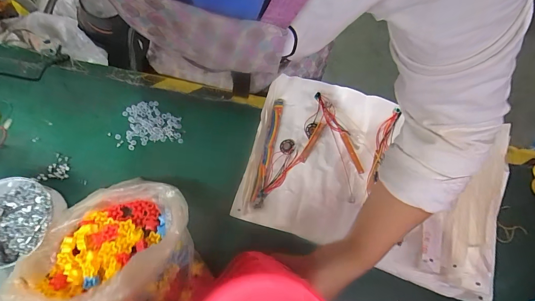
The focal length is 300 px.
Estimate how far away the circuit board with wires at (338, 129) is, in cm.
56.7
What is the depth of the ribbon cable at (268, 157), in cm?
57.9
